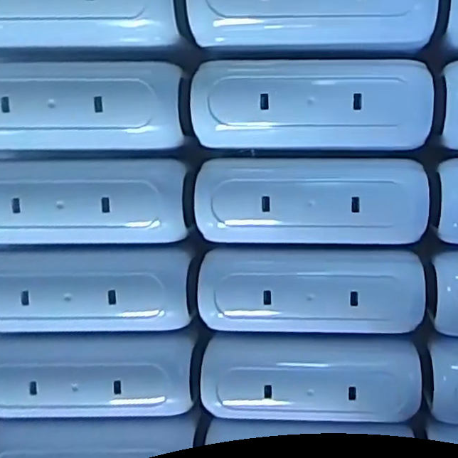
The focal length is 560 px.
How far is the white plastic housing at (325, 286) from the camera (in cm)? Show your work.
Opposite edges: (197, 292), (425, 293)
True span ≈ 7.7 cm
Span in the image = √((425 − 197)² + (293 − 292)²) = 228 px
Depth = focal length × true span ÷ span in the image = 560 × 7.7 ÷ 228 = 18.9 cm
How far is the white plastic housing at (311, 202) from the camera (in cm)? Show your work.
Opposite edges: (193, 202), (428, 202)
True span ≈ 7.7 cm
Span in the image = 428 − 193 = 235 px
Depth = focal length × true span ÷ span in the image = 560 × 7.7 ÷ 235 = 18.3 cm
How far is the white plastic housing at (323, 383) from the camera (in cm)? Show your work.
Opposite edges: (200, 376), (421, 380)
True span ≈ 7.6 cm
Span in the image = √((421 − 200)² + (380 − 376)²) = 221 px
Depth = focal length × true span ÷ span in the image = 560 × 7.6 ÷ 221 = 19.3 cm
